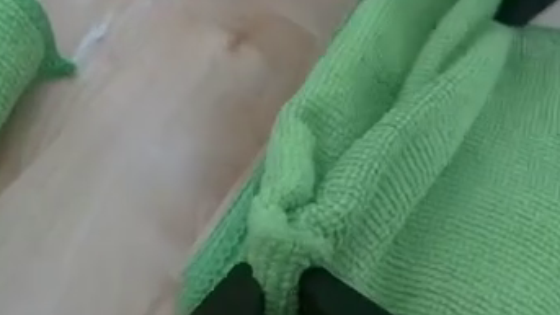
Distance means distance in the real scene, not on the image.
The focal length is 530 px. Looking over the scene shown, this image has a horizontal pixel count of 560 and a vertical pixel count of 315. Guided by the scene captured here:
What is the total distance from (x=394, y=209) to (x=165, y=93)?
7.4cm

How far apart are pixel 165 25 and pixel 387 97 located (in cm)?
7.3

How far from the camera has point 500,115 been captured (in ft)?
0.553

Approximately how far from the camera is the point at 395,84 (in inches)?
5.80

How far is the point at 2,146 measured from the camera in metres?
0.132

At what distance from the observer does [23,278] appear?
0.390 feet

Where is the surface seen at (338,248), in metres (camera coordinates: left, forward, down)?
(-0.012, 0.113, 0.020)

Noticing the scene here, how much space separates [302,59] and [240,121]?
0.114 feet

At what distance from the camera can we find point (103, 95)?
14.9cm

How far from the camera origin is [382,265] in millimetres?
135

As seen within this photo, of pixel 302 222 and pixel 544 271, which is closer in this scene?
pixel 302 222

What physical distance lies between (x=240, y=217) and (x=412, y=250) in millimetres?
50

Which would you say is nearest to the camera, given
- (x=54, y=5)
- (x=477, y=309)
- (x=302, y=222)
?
(x=302, y=222)

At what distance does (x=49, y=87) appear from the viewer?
0.145 meters

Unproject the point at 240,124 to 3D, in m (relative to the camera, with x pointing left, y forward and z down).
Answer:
(0.012, 0.159, -0.010)

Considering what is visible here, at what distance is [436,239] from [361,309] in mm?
67

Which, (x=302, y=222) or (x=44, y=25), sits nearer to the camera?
(x=302, y=222)

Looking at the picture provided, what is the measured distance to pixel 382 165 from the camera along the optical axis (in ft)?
0.409

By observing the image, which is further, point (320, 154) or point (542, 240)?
point (542, 240)

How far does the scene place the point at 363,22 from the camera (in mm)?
148

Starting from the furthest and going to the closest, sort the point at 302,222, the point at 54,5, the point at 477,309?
the point at 54,5
the point at 477,309
the point at 302,222

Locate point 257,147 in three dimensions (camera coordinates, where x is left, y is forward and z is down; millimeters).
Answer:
(7, 157, -3)
